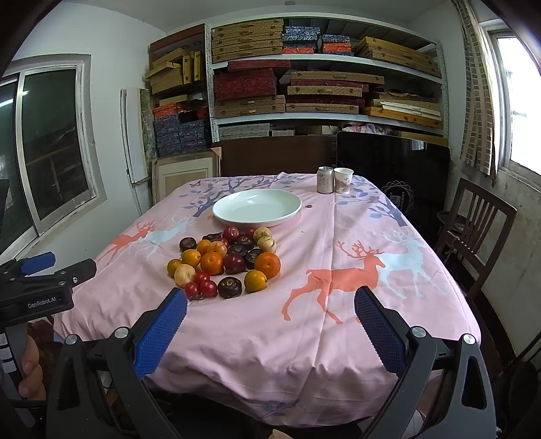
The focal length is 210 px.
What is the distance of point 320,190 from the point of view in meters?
0.743

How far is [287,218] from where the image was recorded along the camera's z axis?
20.58 inches

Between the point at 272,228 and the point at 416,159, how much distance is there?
1.340m

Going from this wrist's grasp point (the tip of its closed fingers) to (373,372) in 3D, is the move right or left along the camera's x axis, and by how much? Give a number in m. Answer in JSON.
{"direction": "right", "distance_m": 0.120}

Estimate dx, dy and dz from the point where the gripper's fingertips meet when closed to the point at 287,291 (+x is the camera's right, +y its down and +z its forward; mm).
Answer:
(24, 64, 204)

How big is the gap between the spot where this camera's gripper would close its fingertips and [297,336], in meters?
0.162

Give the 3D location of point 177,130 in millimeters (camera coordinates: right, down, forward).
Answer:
(-824, -869, 1521)

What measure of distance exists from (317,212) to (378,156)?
1.004m

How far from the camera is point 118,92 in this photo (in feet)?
3.337

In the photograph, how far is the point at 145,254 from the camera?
1.429ft

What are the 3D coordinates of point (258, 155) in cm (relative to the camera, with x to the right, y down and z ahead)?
(-9.8, -55.2, 147.4)

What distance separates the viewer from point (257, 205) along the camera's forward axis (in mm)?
657

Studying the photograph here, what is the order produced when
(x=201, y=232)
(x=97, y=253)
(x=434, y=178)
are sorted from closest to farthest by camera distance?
(x=201, y=232), (x=97, y=253), (x=434, y=178)

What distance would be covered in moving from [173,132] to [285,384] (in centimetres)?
190.6

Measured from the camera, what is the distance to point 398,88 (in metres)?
1.270

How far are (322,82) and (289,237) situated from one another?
52.25 inches

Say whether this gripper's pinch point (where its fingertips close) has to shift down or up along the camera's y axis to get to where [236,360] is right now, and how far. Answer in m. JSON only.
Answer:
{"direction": "down", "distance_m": 0.122}

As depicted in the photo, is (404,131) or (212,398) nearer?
(212,398)

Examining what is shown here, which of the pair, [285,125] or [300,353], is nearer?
[300,353]

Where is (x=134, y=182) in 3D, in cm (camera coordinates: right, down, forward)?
(-114.2, -39.8, 142.7)

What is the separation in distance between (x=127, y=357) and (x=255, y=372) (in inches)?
7.93

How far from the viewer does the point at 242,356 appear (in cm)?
21.9

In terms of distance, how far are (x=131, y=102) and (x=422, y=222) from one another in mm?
2537

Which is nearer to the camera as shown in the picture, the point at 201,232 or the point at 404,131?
the point at 201,232

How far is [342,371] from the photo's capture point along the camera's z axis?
0.195 metres

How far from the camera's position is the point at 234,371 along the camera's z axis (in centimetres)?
21.0

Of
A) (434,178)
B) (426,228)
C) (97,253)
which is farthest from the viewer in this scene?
(426,228)
